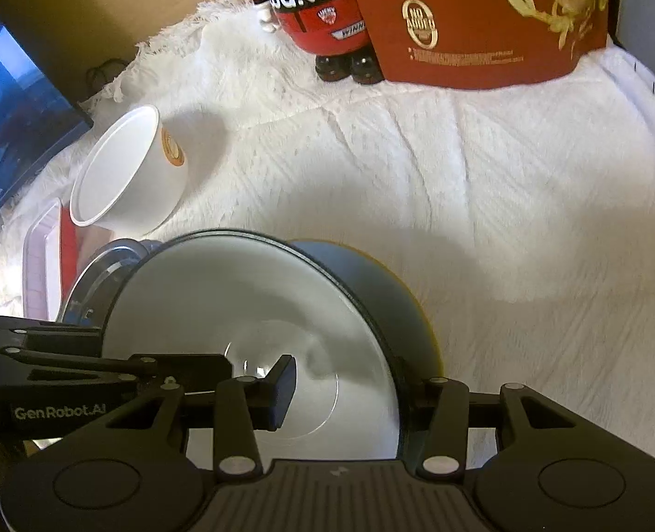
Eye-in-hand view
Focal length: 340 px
<question>Estimate, in the real 3D scene, the distance from the surface at column 257, row 223 to the surface at column 559, row 81.
[a] 25.2 inches [b] 5.8 inches [c] 2.8 inches [d] 12.1 inches</question>
<answer>d</answer>
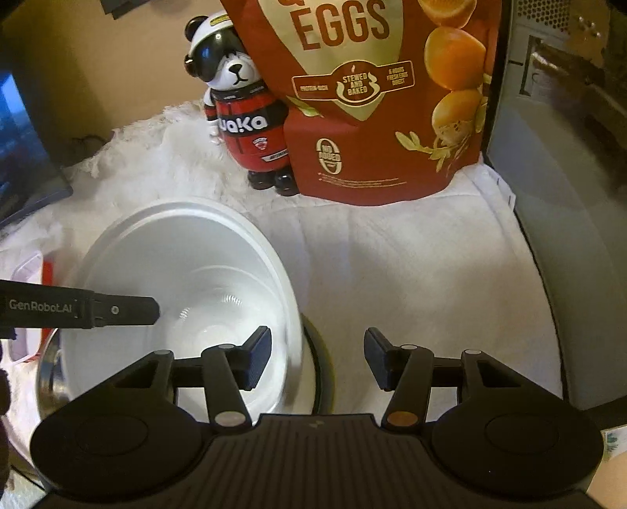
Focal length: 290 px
<question>Estimate, in the real 3D scene, the distance from the surface at column 499, row 77 to the surface at column 518, row 185.
[a] 5.1 inches [b] 1.5 inches [c] 9.5 inches [d] 2.7 inches</question>
<answer>a</answer>
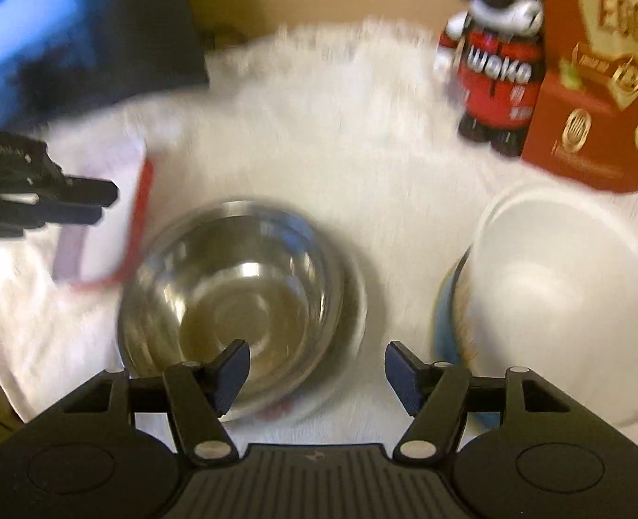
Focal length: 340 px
<question>Estimate, in the real 3D scene, the distance from the surface at column 225, row 275 to the surface at column 357, row 470.
[a] 15.9 inches [b] 9.9 inches [c] 25.7 inches</question>
<answer>b</answer>
